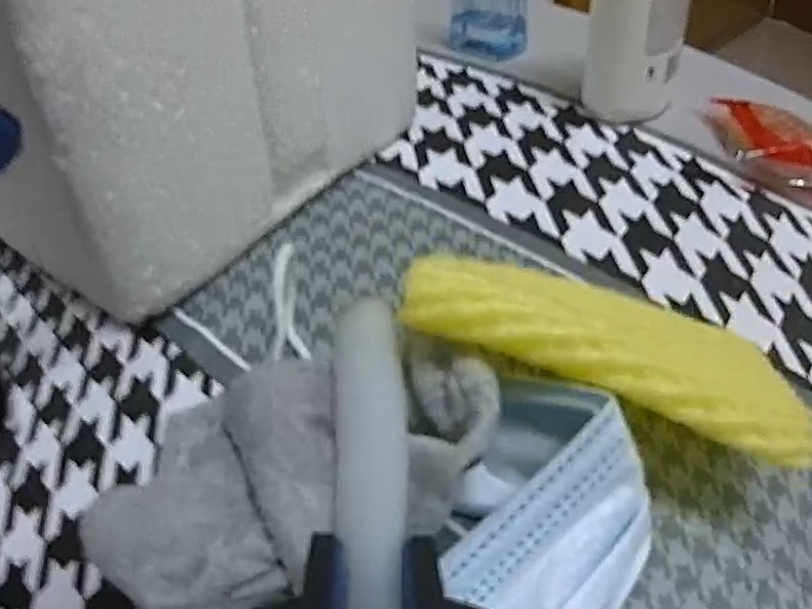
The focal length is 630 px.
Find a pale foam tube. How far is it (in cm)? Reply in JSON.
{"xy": [371, 409], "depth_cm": 13.9}
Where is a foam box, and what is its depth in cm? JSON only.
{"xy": [189, 1], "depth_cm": 15.4}
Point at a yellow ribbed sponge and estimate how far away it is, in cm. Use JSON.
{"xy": [690, 372], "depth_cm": 14.2}
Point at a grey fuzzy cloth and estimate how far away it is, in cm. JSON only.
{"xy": [205, 543], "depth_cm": 14.5}
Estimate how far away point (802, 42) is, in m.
2.350
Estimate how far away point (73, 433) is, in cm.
19.0
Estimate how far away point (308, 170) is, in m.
0.241
